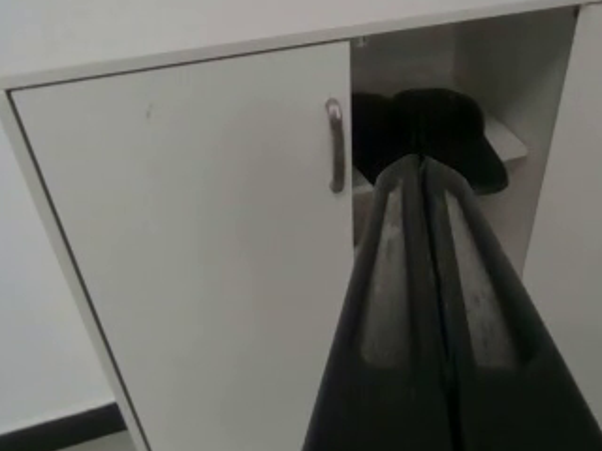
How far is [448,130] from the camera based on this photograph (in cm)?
65.8

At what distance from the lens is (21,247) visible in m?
0.771

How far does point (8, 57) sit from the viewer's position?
40.5 centimetres

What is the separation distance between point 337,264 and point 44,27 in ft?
0.976

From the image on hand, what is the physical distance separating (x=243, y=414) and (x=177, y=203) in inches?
11.13

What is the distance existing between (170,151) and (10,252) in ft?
1.374

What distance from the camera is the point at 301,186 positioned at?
50.0 centimetres

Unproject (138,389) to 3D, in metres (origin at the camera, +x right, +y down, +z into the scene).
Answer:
(-0.143, 0.146, 0.575)

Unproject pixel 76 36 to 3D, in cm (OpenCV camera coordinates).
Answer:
(-14.8, -12.6, 42.6)

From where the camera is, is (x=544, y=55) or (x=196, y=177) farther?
(x=544, y=55)

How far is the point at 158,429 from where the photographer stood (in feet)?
2.032

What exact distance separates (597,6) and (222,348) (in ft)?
1.454

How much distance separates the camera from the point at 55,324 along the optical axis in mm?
854

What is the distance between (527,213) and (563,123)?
0.148 meters

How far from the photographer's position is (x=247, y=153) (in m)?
0.466

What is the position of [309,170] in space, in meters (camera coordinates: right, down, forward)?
(0.008, -0.044, 0.492)

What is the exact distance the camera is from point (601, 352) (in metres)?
0.710

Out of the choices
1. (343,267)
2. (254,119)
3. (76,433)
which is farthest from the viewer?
(76,433)

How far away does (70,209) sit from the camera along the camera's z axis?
44.5 cm

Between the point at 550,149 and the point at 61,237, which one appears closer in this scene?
the point at 61,237

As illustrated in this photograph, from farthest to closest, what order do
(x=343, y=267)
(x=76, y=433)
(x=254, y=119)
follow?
(x=76, y=433)
(x=343, y=267)
(x=254, y=119)

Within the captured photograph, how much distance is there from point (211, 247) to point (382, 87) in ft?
1.204

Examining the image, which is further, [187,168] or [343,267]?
[343,267]
